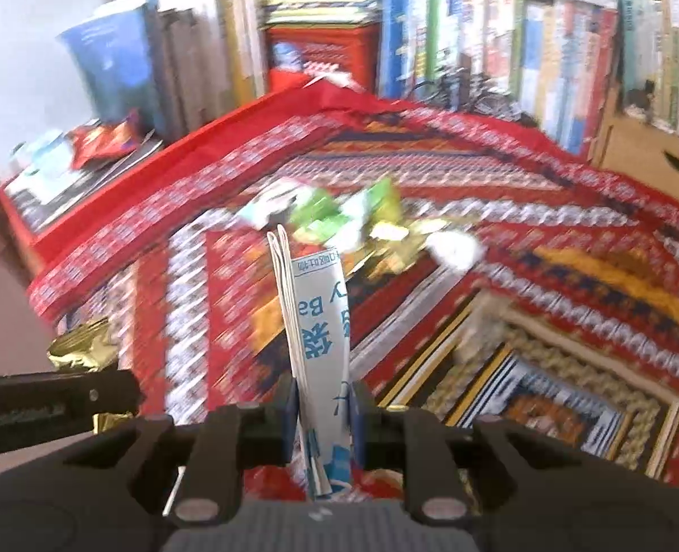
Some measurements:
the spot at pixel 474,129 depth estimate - 577 mm
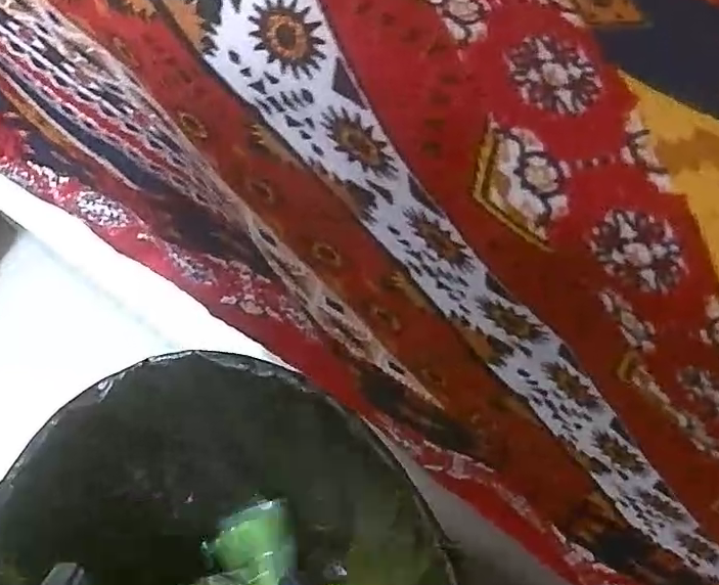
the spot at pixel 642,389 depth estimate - 141 mm
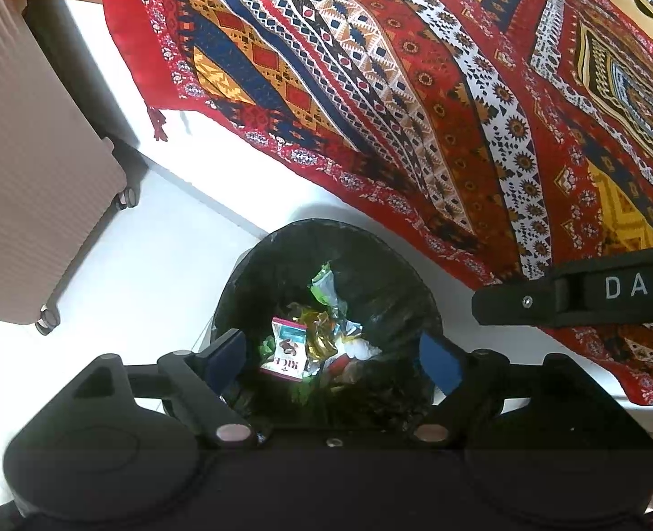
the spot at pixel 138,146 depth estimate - 708 mm
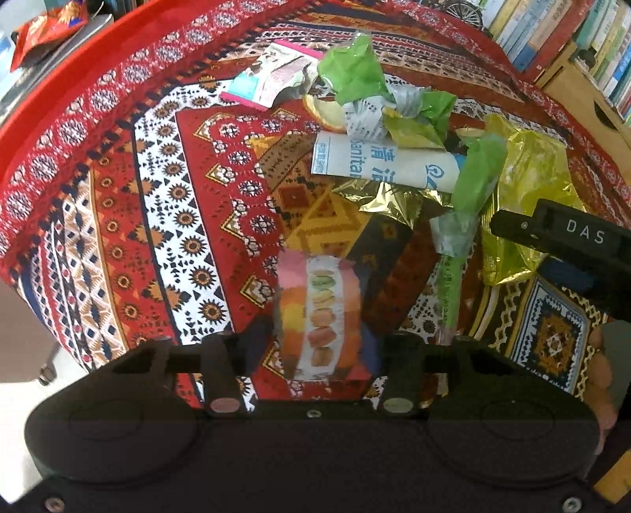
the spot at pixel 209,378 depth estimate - 70 mm
